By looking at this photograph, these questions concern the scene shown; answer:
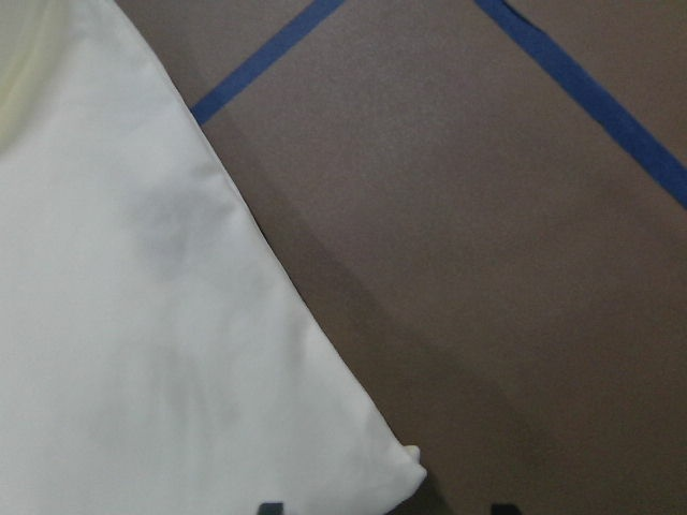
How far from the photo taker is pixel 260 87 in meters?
0.214

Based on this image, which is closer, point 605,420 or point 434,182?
point 605,420

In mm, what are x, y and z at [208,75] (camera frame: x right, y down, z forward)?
(-61, -81, 222)

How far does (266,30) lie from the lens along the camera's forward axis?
0.218m

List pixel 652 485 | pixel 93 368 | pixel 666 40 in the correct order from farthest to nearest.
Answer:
pixel 93 368
pixel 666 40
pixel 652 485

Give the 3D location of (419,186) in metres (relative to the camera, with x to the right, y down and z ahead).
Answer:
(0.028, -0.027, 0.189)

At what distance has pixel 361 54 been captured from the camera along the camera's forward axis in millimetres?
204

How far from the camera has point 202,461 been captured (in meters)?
0.188

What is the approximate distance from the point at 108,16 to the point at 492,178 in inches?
7.50

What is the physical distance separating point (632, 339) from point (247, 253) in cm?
13.8

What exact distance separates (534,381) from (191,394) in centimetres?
12.6

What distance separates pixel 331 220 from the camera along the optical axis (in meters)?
0.195

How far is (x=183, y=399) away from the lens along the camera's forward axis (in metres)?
0.193

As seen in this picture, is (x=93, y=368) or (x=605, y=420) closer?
(x=605, y=420)

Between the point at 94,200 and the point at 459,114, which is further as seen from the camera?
the point at 94,200

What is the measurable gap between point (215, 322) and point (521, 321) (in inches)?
4.43

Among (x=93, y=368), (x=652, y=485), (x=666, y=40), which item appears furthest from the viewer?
(x=93, y=368)

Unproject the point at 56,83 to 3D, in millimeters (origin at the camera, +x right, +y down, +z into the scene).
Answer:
(-134, -80, 230)

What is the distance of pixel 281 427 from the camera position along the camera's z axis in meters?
0.182

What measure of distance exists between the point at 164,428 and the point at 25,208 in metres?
0.120

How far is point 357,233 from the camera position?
0.629 ft

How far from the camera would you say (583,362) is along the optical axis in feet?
0.543

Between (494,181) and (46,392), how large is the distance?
20.2 cm
